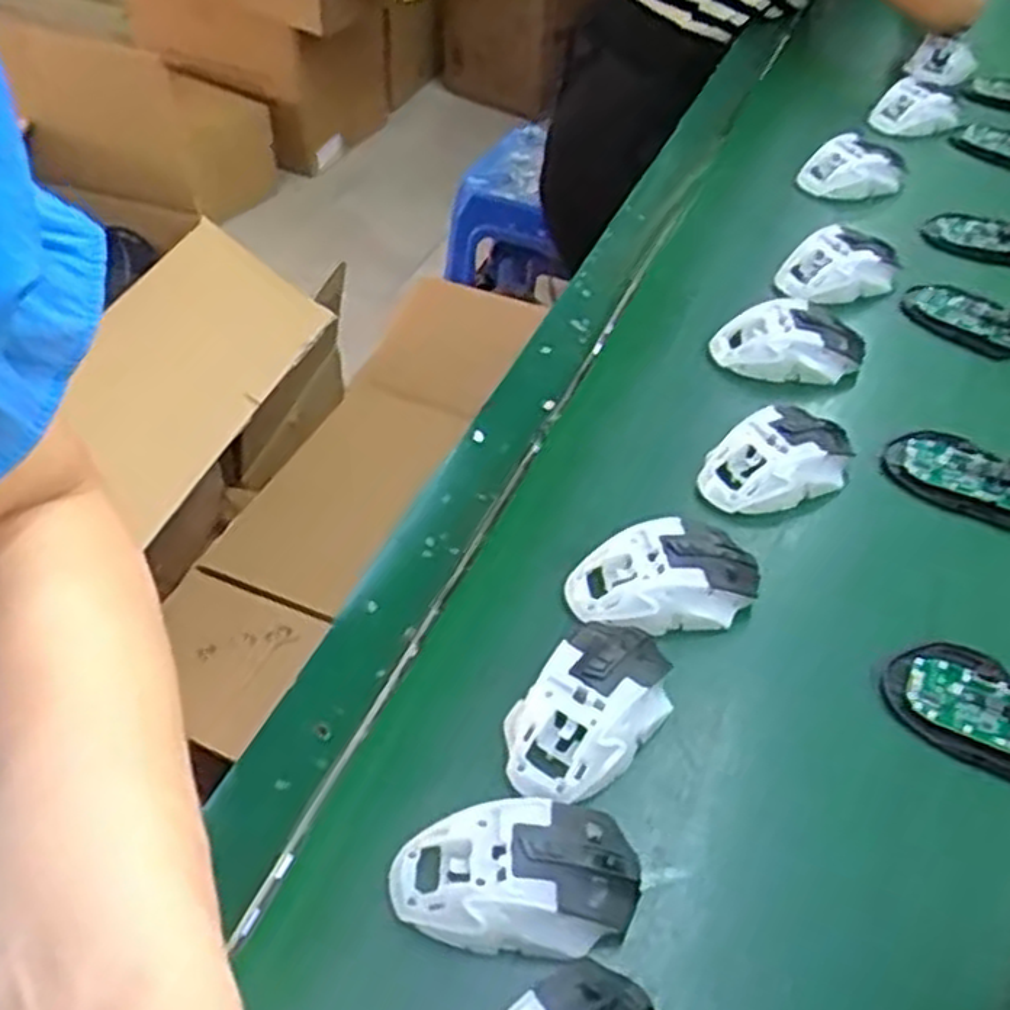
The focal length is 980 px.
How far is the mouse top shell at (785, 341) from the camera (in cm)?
76.2
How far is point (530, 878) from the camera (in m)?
0.45
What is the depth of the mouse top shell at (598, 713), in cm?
52.8
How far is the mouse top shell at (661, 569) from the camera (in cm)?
59.3
